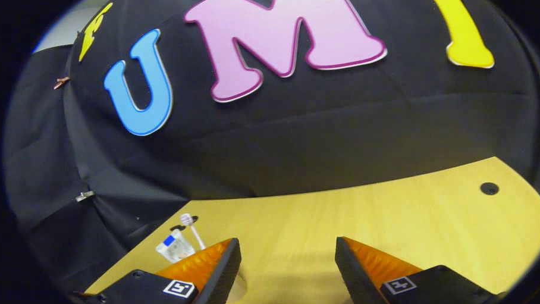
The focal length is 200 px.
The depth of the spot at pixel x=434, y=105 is 11.1 in.
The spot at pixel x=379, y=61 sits 11.0 in from the camera.
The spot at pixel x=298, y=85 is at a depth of 13.7 in.
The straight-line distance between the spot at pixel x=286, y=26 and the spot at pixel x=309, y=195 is 18.0 in.
